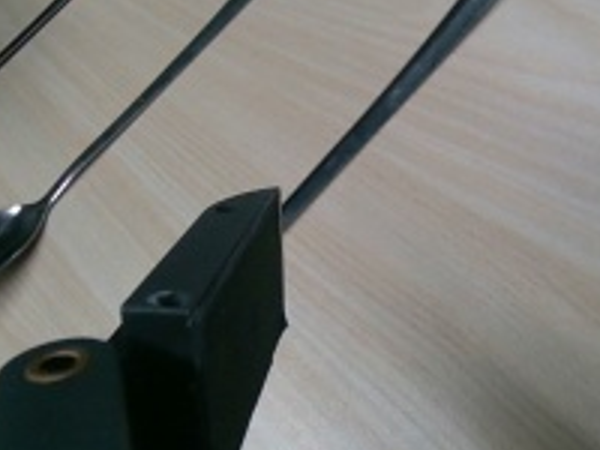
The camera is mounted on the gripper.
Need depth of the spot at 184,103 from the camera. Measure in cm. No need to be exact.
22 cm
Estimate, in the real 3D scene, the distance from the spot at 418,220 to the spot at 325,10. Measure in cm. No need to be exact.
9 cm
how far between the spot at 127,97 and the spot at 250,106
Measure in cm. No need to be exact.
6 cm
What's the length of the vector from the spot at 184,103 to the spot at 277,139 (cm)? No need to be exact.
4 cm
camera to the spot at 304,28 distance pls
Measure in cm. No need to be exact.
21 cm
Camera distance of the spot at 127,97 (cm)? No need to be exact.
24 cm
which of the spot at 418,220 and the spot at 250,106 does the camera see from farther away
The spot at 250,106
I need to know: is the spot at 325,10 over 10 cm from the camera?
Yes
